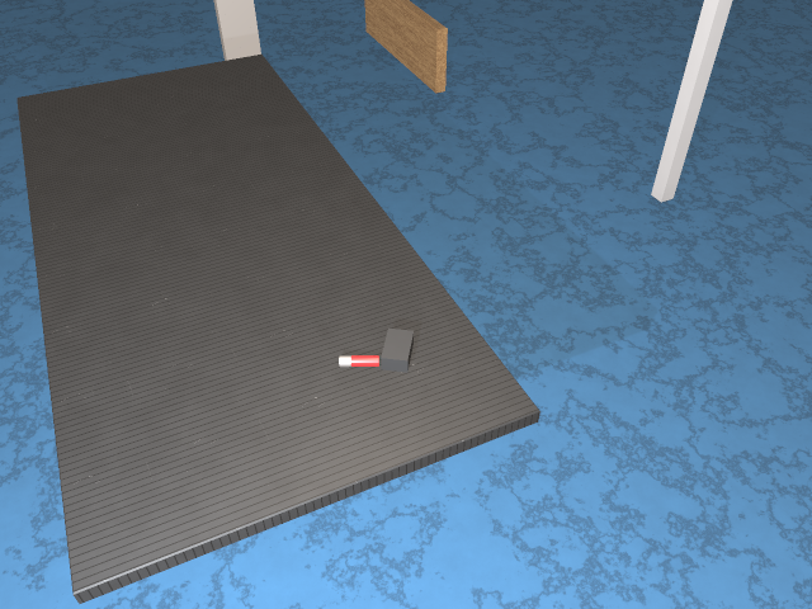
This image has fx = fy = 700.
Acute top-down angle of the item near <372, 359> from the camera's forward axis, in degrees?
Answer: 90
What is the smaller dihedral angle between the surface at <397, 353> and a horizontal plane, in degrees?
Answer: 2
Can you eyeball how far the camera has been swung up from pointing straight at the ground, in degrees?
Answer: 48
